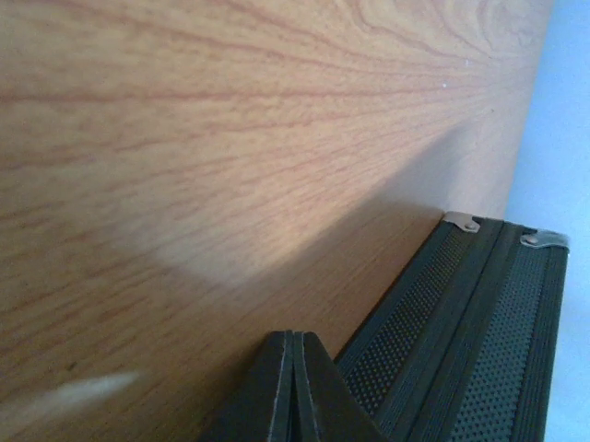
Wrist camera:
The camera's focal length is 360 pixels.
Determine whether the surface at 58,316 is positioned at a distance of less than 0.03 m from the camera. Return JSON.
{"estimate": false}
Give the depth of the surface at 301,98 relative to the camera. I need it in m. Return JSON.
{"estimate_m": 0.080}
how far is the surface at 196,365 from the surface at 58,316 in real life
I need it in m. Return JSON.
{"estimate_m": 0.031}
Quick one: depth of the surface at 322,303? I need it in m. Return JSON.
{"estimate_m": 0.111}
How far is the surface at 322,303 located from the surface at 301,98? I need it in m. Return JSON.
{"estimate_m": 0.061}
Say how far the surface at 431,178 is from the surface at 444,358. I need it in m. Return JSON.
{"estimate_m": 0.088}
